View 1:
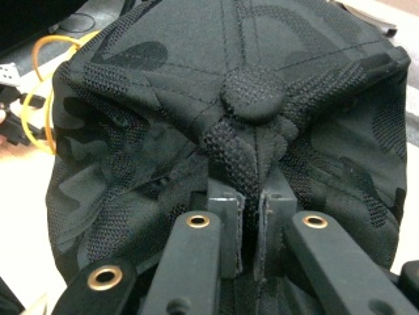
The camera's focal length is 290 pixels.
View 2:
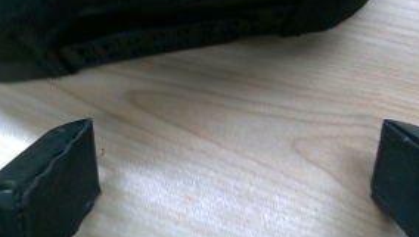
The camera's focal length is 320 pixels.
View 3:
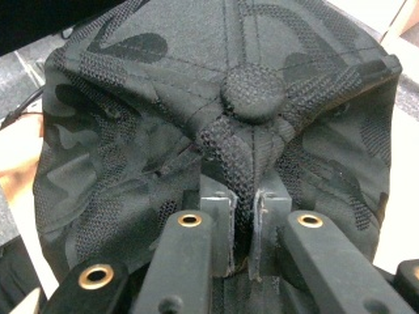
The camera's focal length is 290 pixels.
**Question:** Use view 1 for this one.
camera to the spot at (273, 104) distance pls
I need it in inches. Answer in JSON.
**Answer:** {"estimate_in": 3.1}

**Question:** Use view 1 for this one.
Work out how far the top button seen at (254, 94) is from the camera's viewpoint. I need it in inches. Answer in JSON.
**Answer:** {"estimate_in": 3.1}

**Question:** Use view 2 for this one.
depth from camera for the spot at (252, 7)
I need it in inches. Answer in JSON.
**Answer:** {"estimate_in": 4.2}

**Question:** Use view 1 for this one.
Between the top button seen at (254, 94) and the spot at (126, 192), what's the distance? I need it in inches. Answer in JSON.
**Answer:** {"estimate_in": 2.1}

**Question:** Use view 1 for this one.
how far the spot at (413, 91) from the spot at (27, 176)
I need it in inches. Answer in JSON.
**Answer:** {"estimate_in": 71.9}

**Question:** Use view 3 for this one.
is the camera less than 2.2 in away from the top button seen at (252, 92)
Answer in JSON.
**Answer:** {"estimate": false}

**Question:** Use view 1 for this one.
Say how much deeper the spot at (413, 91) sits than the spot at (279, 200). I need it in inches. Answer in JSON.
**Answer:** {"estimate_in": 57.7}

